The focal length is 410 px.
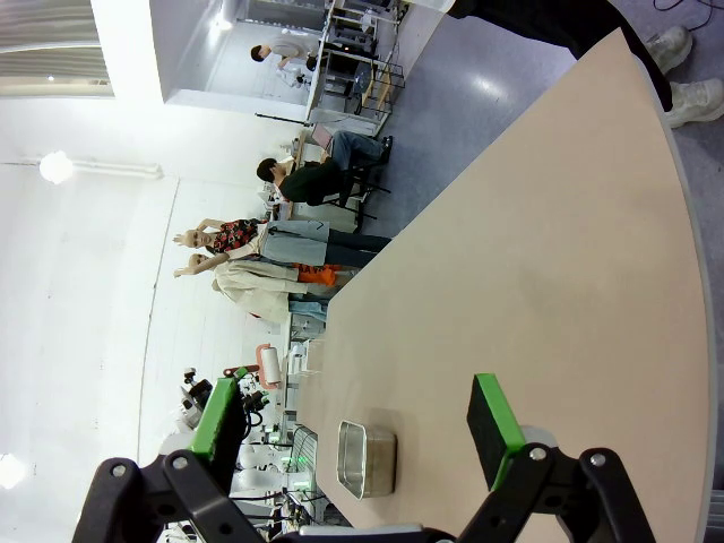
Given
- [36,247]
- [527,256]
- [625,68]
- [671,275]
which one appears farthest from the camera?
[36,247]

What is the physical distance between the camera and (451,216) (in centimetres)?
56.6

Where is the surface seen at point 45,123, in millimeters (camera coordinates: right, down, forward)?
(-4079, -1970, 3858)

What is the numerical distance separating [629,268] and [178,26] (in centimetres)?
461.5

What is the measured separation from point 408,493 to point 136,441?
4867 millimetres

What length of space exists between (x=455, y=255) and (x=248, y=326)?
4.679 m

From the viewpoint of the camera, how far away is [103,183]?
472.6 cm

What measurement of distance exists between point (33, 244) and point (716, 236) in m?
6.329

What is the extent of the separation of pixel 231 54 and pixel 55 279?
12.135ft

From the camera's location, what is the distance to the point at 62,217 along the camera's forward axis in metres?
4.419

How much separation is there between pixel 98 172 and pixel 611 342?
19.894 feet

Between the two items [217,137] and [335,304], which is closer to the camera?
[335,304]

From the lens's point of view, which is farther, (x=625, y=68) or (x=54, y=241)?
(x=54, y=241)

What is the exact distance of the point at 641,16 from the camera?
3.371 feet

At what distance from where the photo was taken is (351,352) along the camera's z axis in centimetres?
97.8

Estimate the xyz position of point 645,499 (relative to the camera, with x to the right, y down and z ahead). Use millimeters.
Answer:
(190, 150, 201)

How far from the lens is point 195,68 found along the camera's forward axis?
4.342 meters

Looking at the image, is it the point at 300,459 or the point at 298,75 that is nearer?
the point at 300,459

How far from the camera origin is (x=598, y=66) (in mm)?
299

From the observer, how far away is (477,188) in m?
0.506

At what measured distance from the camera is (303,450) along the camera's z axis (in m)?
2.301

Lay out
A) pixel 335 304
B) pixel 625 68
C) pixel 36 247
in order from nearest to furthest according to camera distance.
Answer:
pixel 625 68
pixel 335 304
pixel 36 247

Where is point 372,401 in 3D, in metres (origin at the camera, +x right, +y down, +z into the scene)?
(0.016, 0.241, 0.782)
